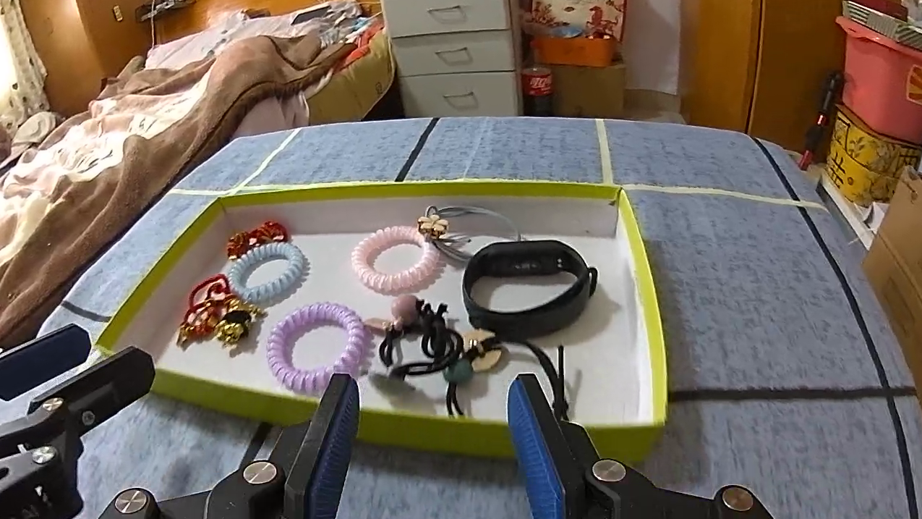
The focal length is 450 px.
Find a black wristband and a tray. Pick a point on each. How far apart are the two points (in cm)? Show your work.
Black wristband: pixel (523, 258), depth ≈ 22.3 cm
Tray: pixel (615, 356), depth ≈ 18.6 cm
Offset across the image ≈ 5.8 cm
Depth offset = 22.3 - 18.6 = 3.7 cm
Total distance = √(offset across the image² + depth offset²) = √(5.8² + 3.7²) = 6.9 cm
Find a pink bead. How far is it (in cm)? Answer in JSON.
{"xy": [403, 307], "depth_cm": 21.2}
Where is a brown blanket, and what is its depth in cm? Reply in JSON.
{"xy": [69, 222], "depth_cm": 54.6}
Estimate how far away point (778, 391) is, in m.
0.152
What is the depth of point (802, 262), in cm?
20.3
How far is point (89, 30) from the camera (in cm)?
142.2
